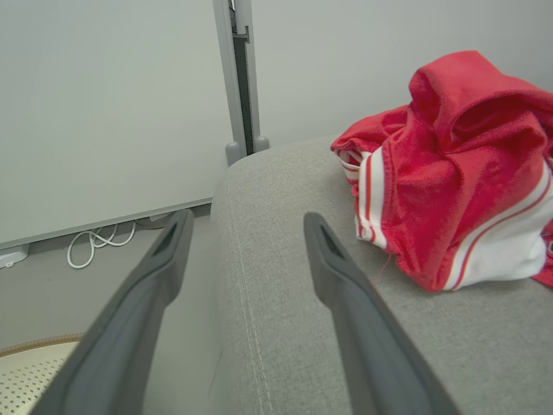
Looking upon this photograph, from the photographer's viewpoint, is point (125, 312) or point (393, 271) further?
point (393, 271)

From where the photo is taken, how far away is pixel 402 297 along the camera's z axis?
0.223 metres

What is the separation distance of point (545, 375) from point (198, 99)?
678 millimetres

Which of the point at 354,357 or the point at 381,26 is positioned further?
the point at 381,26

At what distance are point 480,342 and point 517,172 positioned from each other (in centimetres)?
11.3

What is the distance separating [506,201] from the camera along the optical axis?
0.608 ft

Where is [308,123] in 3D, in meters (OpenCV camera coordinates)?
(0.083, -0.225, 0.759)

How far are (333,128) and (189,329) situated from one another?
24.48 inches

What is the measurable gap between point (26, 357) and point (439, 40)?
108.0 centimetres

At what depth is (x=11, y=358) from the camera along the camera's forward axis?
394mm

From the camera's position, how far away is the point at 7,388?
1.366 feet

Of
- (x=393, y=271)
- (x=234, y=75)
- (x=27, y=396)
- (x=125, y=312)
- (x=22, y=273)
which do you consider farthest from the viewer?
(x=22, y=273)

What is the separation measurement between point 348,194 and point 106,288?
2.127ft

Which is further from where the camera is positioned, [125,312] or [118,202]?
[118,202]

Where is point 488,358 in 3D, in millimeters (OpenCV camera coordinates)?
(136, 97, 186)

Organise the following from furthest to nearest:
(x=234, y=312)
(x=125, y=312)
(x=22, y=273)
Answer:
(x=22, y=273)
(x=234, y=312)
(x=125, y=312)

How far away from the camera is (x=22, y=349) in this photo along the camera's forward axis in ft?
1.286

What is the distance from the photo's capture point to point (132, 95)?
0.590 metres

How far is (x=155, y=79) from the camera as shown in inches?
23.02

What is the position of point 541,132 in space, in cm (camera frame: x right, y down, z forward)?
(15.8, -4.5, 17.3)

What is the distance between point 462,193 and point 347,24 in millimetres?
597

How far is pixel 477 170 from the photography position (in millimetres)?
185

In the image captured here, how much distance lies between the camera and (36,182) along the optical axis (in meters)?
0.632
